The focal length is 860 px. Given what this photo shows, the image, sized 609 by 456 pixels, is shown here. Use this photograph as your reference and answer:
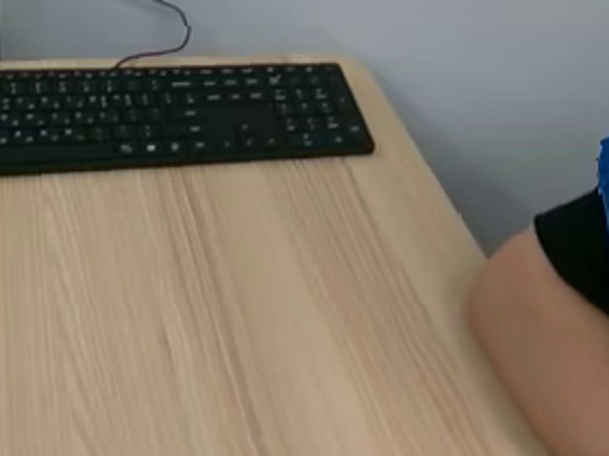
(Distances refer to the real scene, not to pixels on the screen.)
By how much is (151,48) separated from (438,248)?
44.1 centimetres

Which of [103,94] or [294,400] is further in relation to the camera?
[103,94]

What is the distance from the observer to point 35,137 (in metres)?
0.65

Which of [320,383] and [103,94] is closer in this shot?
[320,383]

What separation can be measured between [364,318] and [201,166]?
0.18 m

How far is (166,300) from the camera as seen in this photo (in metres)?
0.58

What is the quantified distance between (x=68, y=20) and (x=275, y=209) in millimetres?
441

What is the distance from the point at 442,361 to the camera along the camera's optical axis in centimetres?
58.7

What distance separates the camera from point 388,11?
0.79m

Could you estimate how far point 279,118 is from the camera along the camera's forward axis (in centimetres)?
72.0

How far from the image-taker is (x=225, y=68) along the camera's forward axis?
749 mm

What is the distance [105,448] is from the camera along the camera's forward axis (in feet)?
1.64

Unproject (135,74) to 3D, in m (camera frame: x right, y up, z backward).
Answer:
(-0.143, 0.131, -0.719)

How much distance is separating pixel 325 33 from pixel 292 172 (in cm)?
20.6

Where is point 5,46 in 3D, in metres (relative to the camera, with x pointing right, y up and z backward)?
(-0.360, 0.219, -1.016)

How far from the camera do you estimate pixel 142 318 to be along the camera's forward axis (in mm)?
568

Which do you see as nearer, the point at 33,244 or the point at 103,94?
the point at 33,244

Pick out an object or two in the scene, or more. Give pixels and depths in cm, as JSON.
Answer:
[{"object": "keyboard", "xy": [116, 116], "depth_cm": 68.3}]
